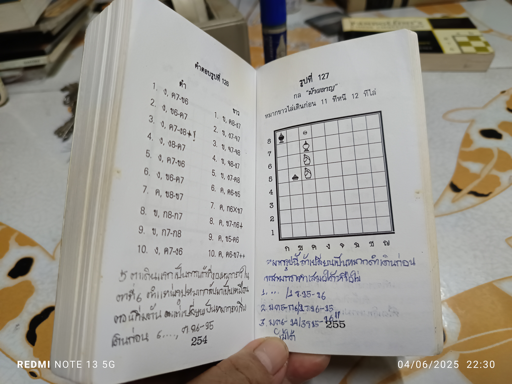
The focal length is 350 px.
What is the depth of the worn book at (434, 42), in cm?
46.6
